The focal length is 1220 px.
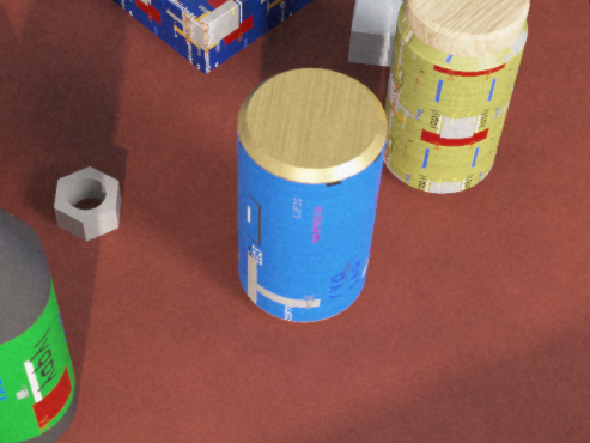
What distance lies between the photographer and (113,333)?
0.61 metres

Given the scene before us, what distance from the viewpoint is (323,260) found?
1.865 ft

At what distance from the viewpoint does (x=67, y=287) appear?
62.4cm

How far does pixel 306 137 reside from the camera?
0.53 metres

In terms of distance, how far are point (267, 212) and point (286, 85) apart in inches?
2.25

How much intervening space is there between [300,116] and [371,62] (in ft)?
0.64

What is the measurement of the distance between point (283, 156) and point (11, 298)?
130mm

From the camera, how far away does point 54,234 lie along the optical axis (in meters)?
0.64

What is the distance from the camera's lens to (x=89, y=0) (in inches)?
29.39

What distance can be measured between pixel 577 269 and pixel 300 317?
0.15 meters

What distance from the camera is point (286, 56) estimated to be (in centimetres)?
72.4

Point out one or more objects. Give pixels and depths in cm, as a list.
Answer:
- can (308, 192): 52.5 cm
- nut (86, 189): 65.2 cm
- block (373, 30): 70.0 cm

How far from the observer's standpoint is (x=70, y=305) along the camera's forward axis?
0.62 m

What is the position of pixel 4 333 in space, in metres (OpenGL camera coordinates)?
(-0.116, -0.045, -0.484)

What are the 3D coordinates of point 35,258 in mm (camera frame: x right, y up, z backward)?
(-104, -15, -486)
